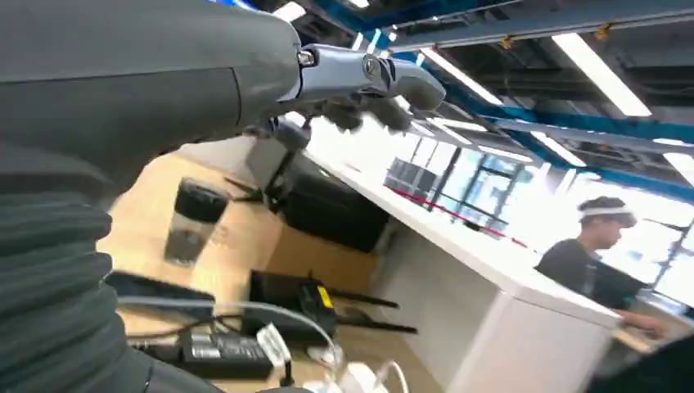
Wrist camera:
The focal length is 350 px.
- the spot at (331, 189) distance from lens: 0.668 m.
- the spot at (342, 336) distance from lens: 0.565 m.
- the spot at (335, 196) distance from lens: 0.670 m.
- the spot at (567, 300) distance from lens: 0.363 m.
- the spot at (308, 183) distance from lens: 0.665 m.
